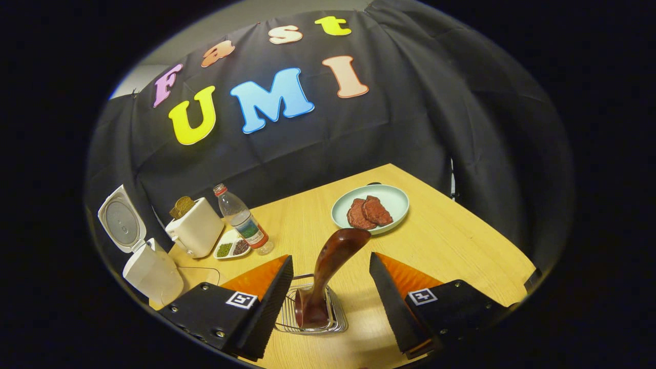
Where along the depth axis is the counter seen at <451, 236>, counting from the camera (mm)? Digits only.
239
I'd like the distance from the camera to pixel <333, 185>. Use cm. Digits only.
63.6
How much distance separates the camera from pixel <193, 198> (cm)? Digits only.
70.0
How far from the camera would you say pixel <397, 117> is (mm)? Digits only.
653
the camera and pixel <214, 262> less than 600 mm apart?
Yes
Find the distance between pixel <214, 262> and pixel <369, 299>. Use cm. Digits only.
44.7
